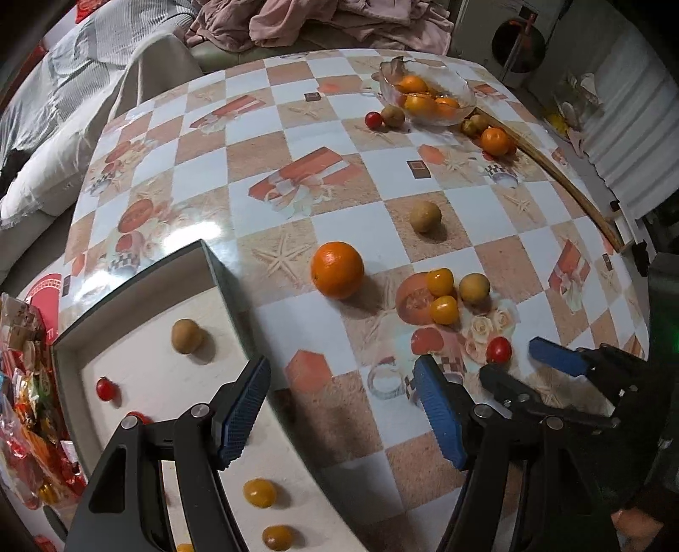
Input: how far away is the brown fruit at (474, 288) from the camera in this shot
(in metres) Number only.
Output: 0.179
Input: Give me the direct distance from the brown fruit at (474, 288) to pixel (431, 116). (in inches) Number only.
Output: 8.3
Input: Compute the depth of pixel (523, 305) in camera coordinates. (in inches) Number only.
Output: 7.8
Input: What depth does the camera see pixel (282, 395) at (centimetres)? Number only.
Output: 17.0
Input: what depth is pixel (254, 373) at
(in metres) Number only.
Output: 0.100
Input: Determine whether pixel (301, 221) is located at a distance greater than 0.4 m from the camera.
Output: no
